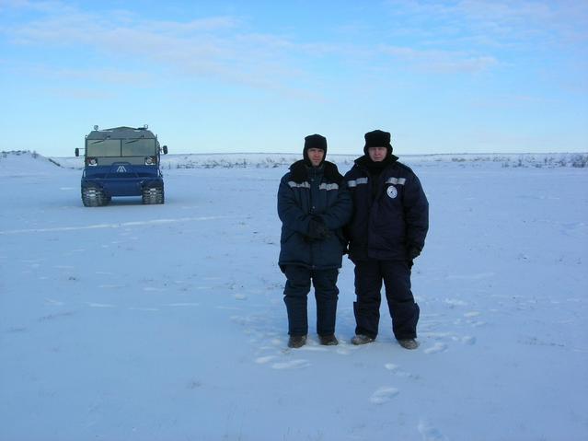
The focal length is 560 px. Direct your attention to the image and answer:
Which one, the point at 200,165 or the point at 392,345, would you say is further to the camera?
the point at 200,165

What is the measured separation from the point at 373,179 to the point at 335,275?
2.87 ft

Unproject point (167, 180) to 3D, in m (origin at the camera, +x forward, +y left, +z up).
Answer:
(29.62, 6.76, 2.11)

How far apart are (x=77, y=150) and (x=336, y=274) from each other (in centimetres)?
1527

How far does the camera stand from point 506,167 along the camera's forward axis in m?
35.2

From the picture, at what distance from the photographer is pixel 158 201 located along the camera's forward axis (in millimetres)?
17172

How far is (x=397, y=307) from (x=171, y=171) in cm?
3545

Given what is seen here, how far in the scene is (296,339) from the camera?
4.71 metres

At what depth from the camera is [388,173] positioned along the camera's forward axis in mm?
4594

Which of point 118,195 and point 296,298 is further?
point 118,195

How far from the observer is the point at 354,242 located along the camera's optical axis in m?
4.78

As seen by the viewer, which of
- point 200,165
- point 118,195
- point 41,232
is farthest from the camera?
point 200,165

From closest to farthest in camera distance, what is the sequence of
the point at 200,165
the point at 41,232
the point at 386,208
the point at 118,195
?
the point at 386,208, the point at 41,232, the point at 118,195, the point at 200,165

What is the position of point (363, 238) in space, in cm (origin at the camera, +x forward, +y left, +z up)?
(470, -58, -16)

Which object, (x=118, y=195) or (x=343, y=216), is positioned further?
(x=118, y=195)

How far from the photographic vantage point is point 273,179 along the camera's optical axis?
2889cm

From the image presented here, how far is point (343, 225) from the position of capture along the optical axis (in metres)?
4.63

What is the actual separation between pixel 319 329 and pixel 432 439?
1.70 m

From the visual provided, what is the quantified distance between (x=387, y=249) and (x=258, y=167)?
135 ft

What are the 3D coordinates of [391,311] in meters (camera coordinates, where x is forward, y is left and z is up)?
(4.80, -0.84, -0.79)

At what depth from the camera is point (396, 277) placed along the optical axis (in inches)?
183

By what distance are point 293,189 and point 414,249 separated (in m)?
1.11

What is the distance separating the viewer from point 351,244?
15.8ft
